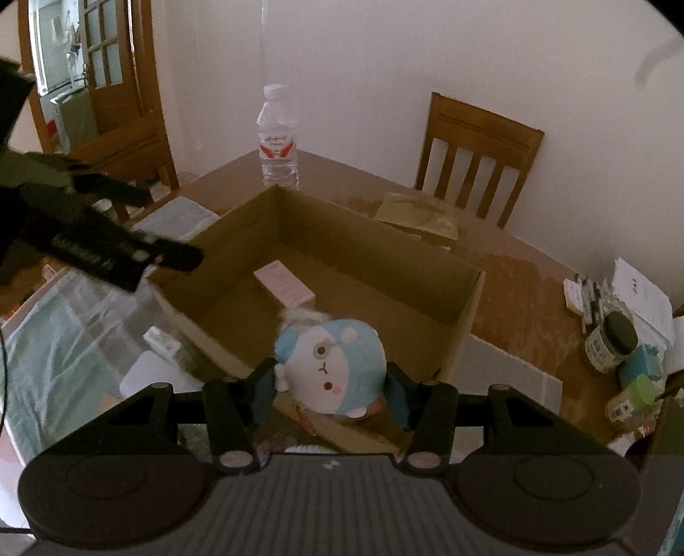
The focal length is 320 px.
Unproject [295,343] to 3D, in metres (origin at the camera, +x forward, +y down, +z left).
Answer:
(0.121, 0.020, 0.016)

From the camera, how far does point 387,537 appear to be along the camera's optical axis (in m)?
0.036

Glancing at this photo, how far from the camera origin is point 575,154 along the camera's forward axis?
2.350 ft

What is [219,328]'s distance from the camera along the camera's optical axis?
37.0 centimetres

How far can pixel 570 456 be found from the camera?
4.6cm

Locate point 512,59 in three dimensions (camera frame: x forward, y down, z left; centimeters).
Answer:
(61.5, -65.9, -49.8)

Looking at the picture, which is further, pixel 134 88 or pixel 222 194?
pixel 134 88

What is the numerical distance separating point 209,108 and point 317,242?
49.97 inches

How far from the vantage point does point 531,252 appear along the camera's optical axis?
535mm

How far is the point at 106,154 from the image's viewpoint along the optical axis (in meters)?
0.587

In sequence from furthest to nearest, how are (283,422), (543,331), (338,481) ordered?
(543,331), (283,422), (338,481)

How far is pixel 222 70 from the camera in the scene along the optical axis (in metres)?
1.044

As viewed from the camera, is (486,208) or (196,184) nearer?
(196,184)

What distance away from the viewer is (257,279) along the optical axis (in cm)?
42.4

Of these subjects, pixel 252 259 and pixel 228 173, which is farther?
pixel 228 173

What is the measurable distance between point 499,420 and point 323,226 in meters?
0.361

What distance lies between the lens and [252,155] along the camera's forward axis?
71.8cm

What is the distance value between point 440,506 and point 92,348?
1.490ft

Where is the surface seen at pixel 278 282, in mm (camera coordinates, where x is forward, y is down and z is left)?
(392, -13, 73)

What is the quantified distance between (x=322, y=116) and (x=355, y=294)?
0.837 meters

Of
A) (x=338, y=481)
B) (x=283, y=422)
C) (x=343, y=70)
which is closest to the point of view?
(x=338, y=481)

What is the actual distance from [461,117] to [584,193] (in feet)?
1.594

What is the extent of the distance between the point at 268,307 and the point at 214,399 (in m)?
0.318
